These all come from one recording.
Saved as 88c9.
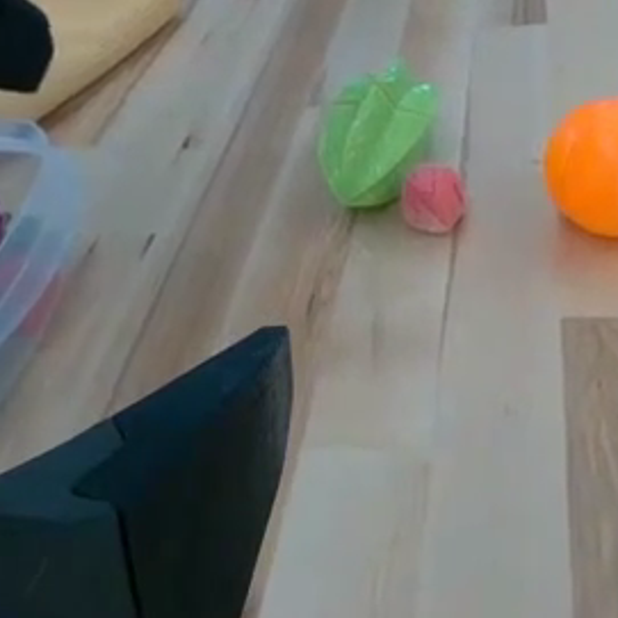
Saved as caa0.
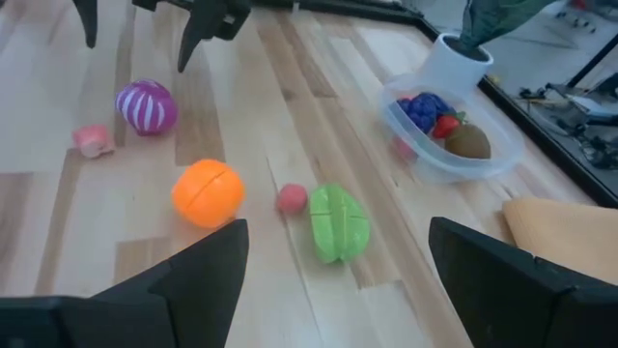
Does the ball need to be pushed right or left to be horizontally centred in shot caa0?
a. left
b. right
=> b.
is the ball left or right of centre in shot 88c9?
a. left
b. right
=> b.
